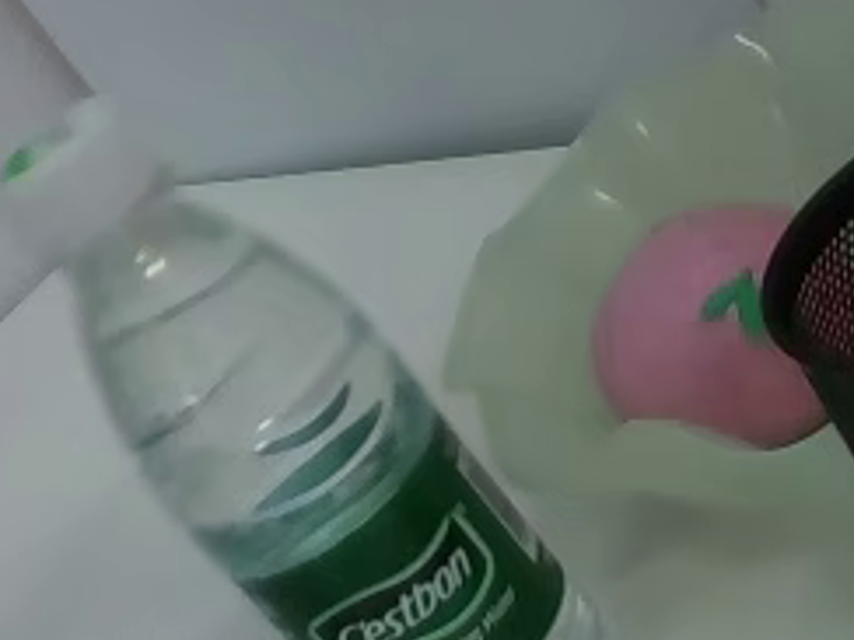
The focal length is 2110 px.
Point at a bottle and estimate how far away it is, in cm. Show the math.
Location: (288, 438)
Edges: (200, 541), (402, 362)
Size in pixels = √((402 - 200)² + (541 - 362)²) = 270 px
Physical size ≈ 5.9 cm
Distance = focal length × physical size / size in pixels = 2110 × 5.9 / 270 = 46.1 cm
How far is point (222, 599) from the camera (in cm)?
64.3
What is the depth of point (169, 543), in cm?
69.3
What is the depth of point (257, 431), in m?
0.436
